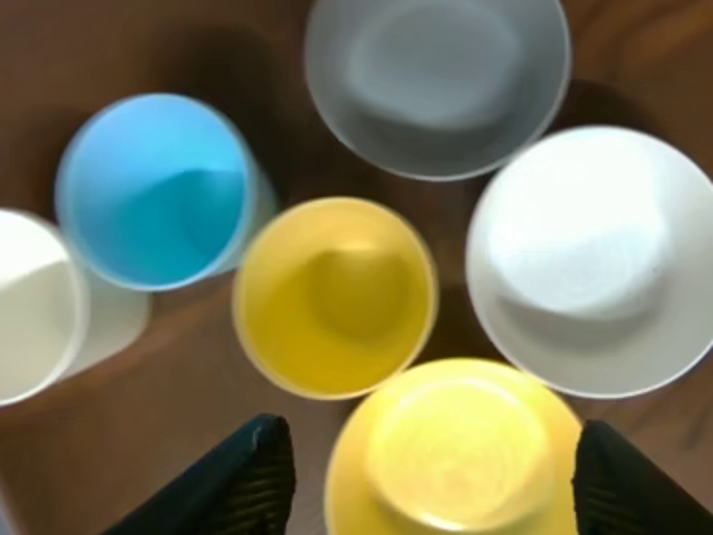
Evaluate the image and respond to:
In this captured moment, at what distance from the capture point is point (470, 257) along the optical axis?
10.79 inches

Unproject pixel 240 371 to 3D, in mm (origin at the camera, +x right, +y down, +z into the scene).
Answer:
(-58, 53, 331)

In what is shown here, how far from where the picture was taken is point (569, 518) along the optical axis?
0.294m

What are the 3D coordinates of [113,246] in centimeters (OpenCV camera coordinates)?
(-9.9, -0.9, 26.8)

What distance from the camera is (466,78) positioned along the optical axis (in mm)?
318

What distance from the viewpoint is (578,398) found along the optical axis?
1.008 feet

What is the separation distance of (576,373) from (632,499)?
0.733 ft

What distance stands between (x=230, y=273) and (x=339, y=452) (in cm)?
11.1

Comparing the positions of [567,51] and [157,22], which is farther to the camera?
[157,22]

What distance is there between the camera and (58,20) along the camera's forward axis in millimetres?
350

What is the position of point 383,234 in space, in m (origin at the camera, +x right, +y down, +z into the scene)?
(0.013, -0.015, 0.285)

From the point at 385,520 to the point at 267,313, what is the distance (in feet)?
0.404

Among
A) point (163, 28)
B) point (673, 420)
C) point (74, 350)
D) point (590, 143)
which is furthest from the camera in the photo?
point (163, 28)

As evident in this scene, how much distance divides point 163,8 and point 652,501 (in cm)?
34.7

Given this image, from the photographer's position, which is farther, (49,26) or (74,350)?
(49,26)

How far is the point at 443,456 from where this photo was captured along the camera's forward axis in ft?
1.030

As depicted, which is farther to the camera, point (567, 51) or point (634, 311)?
point (634, 311)

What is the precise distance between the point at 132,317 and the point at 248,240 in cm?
8.7

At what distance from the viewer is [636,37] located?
12.14 inches

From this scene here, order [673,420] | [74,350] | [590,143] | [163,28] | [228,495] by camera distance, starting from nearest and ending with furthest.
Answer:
[228,495]
[74,350]
[590,143]
[673,420]
[163,28]

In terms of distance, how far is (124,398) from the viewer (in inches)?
13.33

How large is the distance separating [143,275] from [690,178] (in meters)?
0.239

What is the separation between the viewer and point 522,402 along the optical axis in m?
0.306
